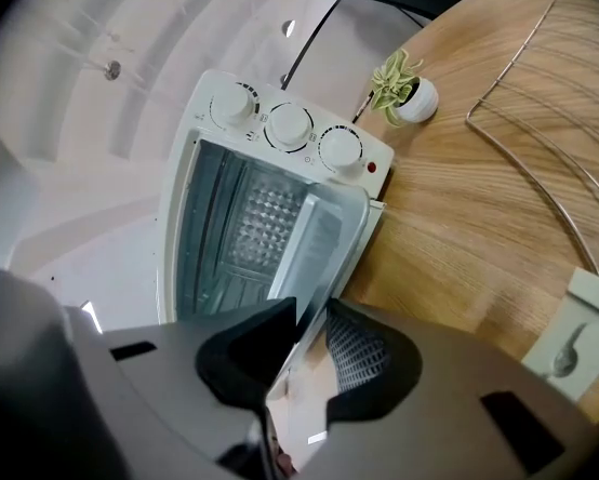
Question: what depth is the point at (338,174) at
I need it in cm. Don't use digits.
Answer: Seventeen centimetres.

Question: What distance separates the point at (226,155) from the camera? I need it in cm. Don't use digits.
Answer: Twenty centimetres.

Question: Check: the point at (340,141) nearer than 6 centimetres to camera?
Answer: Nope.

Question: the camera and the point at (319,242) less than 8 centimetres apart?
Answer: Nope.

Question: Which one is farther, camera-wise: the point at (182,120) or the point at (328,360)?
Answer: The point at (328,360).

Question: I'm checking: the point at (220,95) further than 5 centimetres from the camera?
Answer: Yep.

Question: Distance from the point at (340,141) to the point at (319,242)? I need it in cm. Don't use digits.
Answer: Eleven centimetres.

